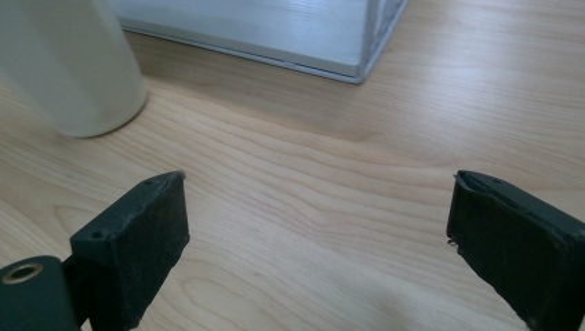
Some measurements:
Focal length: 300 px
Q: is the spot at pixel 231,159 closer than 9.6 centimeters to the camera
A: nope
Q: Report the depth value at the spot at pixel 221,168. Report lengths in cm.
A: 19.3 centimeters
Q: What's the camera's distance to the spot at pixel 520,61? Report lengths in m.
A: 0.229 meters
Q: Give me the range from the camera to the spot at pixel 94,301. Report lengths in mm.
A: 62 millimeters
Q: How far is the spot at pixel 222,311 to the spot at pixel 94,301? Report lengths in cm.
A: 9.0 centimeters
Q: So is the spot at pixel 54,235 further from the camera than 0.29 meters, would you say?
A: nope
